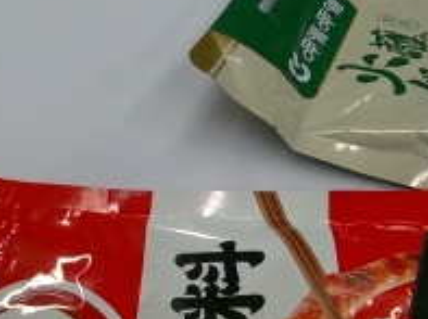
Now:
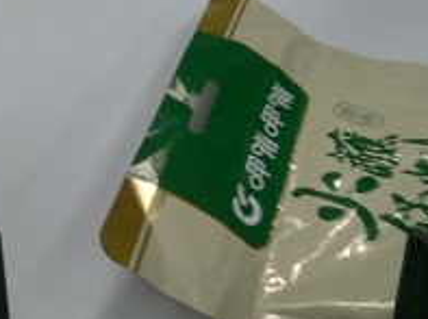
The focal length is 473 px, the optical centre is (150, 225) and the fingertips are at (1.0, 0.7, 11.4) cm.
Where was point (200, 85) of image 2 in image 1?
out of view
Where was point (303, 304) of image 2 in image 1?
[338, 131]
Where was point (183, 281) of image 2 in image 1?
[247, 95]
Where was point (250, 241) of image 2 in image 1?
[300, 92]
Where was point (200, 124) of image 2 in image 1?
[268, 7]
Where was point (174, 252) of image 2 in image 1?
[242, 79]
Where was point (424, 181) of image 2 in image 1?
out of view
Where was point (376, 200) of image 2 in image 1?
[406, 71]
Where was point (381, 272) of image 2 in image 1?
[404, 113]
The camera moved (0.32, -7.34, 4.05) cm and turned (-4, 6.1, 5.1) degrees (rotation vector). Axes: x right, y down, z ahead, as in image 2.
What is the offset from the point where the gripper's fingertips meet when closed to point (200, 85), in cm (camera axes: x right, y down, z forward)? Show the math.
In image 1: out of view, so can't triangulate
Estimated depth ~ 15.4 cm
Right of the camera = (x - centre x) * depth / focal length = (200 - 150) * 15.4 / 473 = 1.6 cm
Down from the camera = (y - centre y) * depth / focal length = (85 - 225) * 15.4 / 473 = -4.6 cm
From the fingertips = (right, down, depth) - fingertips = (1.6, -4.6, 15.4) - (1.0, 0.7, 11.4) = (0.6, -5.3, 4.0) cm
Would the fingertips close on that exact spot? no
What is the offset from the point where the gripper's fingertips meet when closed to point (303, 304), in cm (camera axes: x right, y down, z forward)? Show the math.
In image 1: (338, 131)
Lens distortion: small
Corrected for the turn = (338, 131) rotated by (4, -6.1, -5.1) degrees = (274, 86)
Shift in y = 86 - 304 = -218 px
Pixels from centre = 86 - 225 = -139 px
Depth = (focal length * move down - pixels from centre * move ahead) / shift = (473 * (-7.34) - (-139) * 4.05) / (-218) = (-3471.82 - (-562.95)) / (-218) = -2908.87 / (-218) = 13.3 cm
Right of the camera = (x - centre x) * depth / focal length = (303 - 150) * 13.3 / 473 = 4.3 cm
Down from the camera = (y - centre y) * depth / focal length = (304 - 225) * 13.3 / 473 = 2.2 cm
From the fingertips = (right, down, depth) - fingertips = (4.3, 2.2, 13.3) - (1.0, 0.7, 11.4) = (3.3, 1.5, 1.9) cm
Would the fingertips close on that exact spot? no
